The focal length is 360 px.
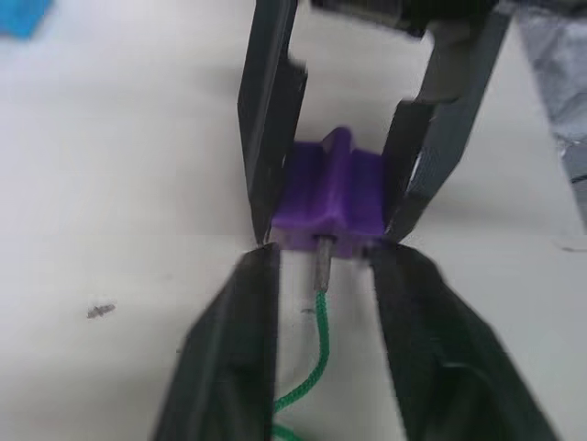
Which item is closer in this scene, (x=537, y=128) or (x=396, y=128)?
(x=396, y=128)

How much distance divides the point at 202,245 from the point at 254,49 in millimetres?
57

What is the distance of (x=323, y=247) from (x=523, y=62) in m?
0.142

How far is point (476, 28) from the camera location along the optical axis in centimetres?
8.6

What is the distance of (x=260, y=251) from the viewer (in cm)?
8.5

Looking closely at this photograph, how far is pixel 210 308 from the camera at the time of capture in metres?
0.070

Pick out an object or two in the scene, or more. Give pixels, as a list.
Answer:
- green lace [323, 354]

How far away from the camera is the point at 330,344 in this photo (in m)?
0.098

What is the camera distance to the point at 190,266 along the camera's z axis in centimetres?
10.6

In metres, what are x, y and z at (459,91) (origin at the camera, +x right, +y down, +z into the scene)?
(0.040, -0.031, 0.088)

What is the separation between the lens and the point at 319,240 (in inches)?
4.05

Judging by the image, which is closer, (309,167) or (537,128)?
(309,167)

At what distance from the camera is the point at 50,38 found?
149mm

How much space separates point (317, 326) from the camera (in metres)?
0.101

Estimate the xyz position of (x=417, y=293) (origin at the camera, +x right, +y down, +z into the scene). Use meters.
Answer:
(0.025, 0.015, 0.072)

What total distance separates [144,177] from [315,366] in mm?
80

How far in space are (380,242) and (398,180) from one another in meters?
0.017
